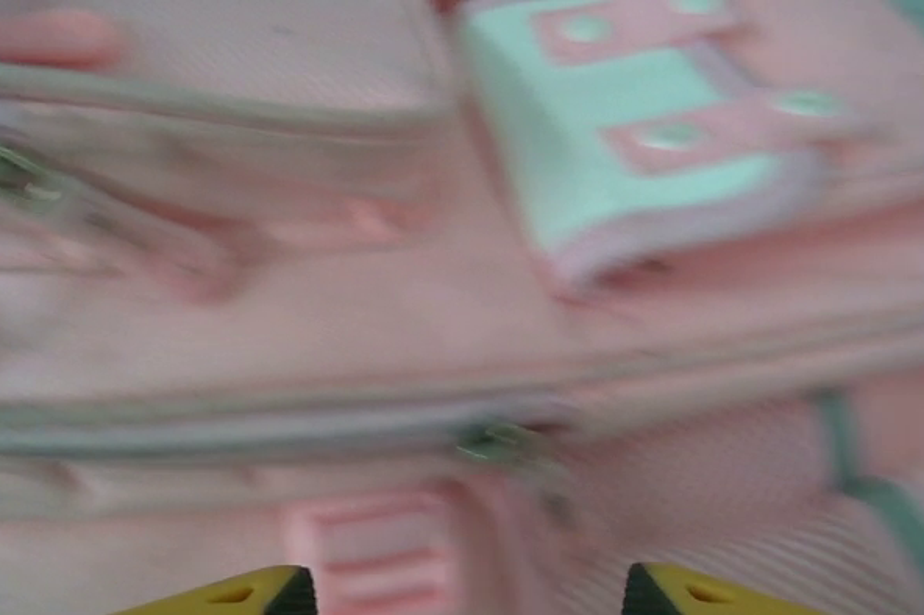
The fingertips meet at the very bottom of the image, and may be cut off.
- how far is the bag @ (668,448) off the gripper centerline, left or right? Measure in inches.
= 1.7 to the right
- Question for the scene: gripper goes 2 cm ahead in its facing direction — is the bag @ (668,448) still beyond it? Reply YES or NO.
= YES
